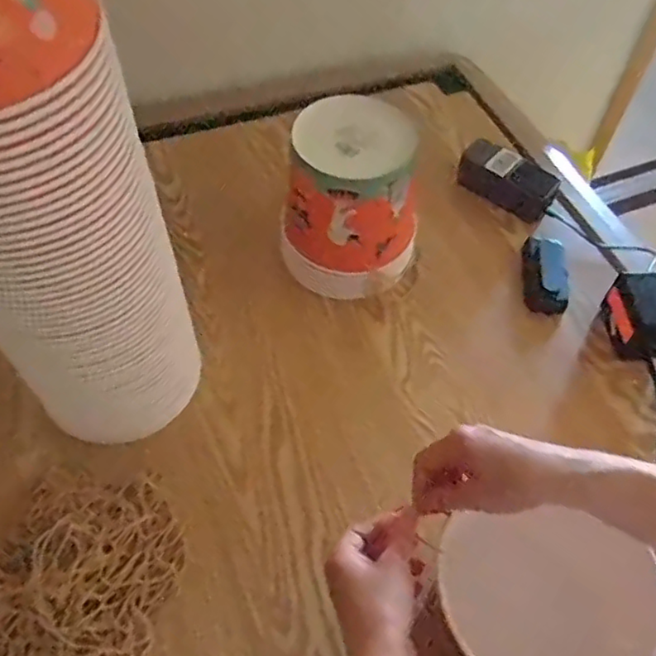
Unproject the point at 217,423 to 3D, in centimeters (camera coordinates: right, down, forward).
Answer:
(-11.6, 10.0, 66.7)

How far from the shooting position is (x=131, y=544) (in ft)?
1.87

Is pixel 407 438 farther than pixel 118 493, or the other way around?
pixel 407 438

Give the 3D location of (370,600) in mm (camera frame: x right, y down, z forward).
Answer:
(27, 175, 409)

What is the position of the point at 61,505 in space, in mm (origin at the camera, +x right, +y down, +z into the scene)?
(-243, 161, 587)

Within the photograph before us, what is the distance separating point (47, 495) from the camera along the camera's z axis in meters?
0.60

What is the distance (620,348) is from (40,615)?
24.80 inches

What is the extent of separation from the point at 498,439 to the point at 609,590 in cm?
23.6

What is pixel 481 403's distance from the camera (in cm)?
68.6

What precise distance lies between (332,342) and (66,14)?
456 mm

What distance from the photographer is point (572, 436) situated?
66.6cm

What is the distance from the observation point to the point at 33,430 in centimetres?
65.3

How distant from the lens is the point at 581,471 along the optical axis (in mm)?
427

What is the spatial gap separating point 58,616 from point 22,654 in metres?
0.04

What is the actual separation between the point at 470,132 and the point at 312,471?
1.884ft

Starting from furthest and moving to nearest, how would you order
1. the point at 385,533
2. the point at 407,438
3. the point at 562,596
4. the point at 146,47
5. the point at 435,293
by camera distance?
the point at 146,47 > the point at 435,293 > the point at 407,438 > the point at 562,596 > the point at 385,533

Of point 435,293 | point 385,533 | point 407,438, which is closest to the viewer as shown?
point 385,533

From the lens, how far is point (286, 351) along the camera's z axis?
2.379 feet

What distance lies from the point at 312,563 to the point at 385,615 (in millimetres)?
207

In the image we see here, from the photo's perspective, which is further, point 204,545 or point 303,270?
point 303,270

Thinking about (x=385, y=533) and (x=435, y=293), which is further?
(x=435, y=293)

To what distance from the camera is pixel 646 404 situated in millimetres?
677

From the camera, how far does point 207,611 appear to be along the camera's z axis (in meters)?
0.56
